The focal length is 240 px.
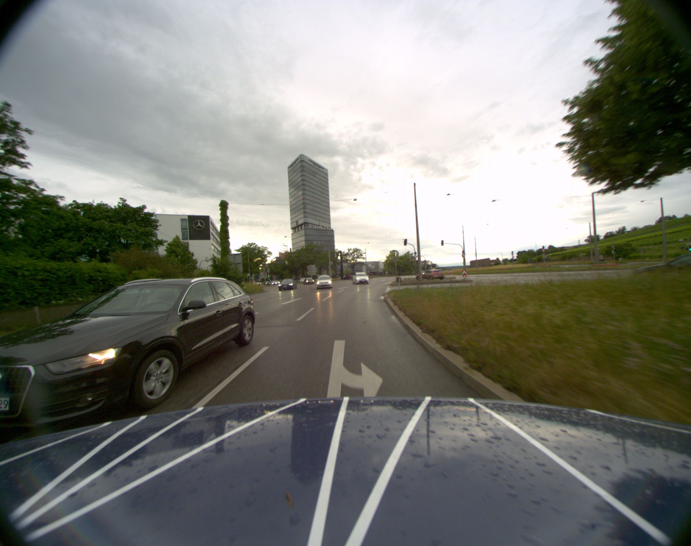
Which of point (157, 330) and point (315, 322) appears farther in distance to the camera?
point (315, 322)

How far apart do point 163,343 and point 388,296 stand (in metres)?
12.7

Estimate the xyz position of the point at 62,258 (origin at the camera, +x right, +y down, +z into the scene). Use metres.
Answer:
(-29.25, -1.76, 24.98)

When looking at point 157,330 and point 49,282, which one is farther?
point 49,282

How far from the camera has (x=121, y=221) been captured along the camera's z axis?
30.5 m

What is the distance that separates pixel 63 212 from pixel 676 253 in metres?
91.9

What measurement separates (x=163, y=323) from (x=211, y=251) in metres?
80.8

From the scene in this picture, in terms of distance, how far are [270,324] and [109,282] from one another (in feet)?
48.5

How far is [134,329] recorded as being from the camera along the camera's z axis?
10.3 feet

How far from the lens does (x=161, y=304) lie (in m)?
4.67

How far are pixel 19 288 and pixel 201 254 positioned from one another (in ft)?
229

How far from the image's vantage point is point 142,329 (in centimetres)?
308

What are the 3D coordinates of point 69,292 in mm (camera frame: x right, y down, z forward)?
(-14740, 892, 12889)

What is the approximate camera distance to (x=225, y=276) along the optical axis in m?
23.3

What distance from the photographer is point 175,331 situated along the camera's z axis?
3447 millimetres

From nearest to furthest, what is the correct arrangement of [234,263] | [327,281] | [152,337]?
[152,337] → [234,263] → [327,281]

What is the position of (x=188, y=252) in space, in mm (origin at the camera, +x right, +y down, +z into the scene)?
(-42384, -6263, 65084)

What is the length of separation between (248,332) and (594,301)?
7.89 metres

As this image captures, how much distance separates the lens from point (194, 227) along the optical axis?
72410mm

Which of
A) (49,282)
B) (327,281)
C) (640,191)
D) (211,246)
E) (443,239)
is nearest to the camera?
(640,191)

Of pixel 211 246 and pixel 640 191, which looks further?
pixel 211 246

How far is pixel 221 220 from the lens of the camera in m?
30.9

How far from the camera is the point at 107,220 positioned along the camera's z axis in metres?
29.7
